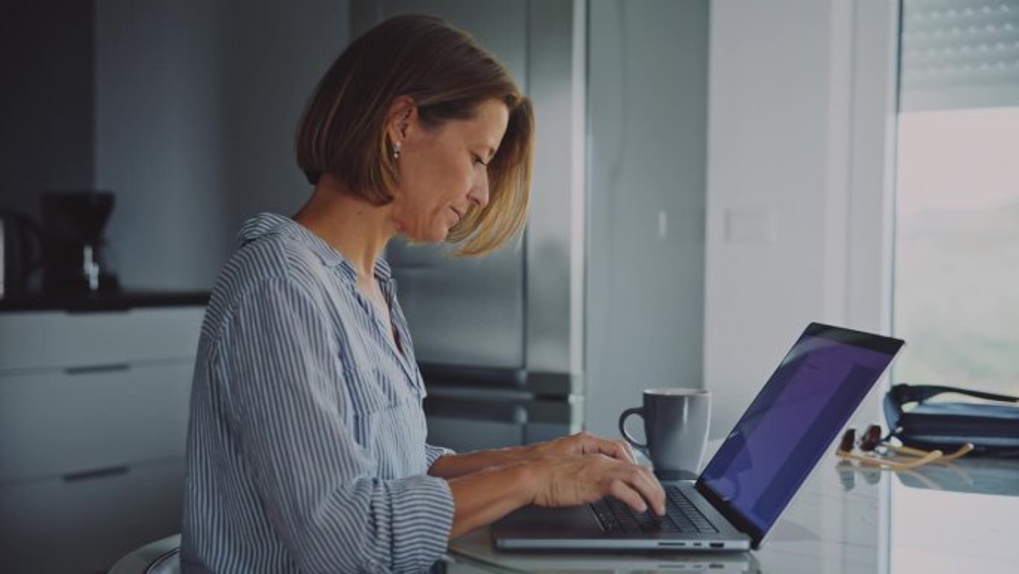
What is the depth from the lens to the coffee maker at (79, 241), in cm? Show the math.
Opposite edges: (80, 189), (80, 293)
Real span parallel to the image plane ≈ 35.2 cm
Apparent span = 293 - 189 = 104 px
Focal length ≈ 1100 px
Distance = focal length * real span / apparent span = 1100 * 35.2 / 104 = 372.3 cm
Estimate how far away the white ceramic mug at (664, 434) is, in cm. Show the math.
Opposite edges: (617, 425), (710, 425)
Real span parallel to the image plane ≈ 12.1 cm
Apparent span = 710 - 617 = 93 px
Distance = focal length * real span / apparent span = 1100 * 12.1 / 93 = 143.1 cm
